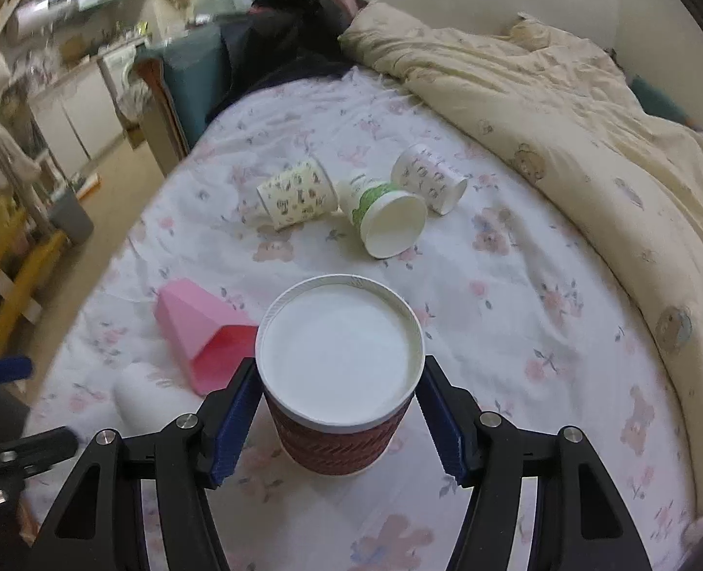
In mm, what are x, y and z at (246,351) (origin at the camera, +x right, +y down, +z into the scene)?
(-81, 52, 220)

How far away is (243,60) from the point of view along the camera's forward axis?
0.47 metres

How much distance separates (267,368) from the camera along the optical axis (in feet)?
0.31

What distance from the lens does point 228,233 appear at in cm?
32.5

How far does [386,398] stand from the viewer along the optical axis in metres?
0.09

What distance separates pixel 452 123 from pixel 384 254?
34.2 centimetres

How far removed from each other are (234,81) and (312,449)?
25.36 inches

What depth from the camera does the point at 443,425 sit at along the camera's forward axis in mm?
83

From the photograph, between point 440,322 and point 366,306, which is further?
point 440,322

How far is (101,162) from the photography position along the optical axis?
1.59m

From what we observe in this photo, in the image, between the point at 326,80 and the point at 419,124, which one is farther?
the point at 326,80

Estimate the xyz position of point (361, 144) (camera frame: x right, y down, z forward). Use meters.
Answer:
(0.017, -0.213, 0.418)

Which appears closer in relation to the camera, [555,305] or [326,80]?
[555,305]

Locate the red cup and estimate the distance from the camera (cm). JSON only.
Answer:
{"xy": [337, 400], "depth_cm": 8.8}

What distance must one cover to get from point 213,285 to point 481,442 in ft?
0.92

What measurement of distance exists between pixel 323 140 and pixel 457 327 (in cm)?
33.7

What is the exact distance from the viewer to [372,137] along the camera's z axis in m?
0.43

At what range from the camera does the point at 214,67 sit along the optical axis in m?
0.42
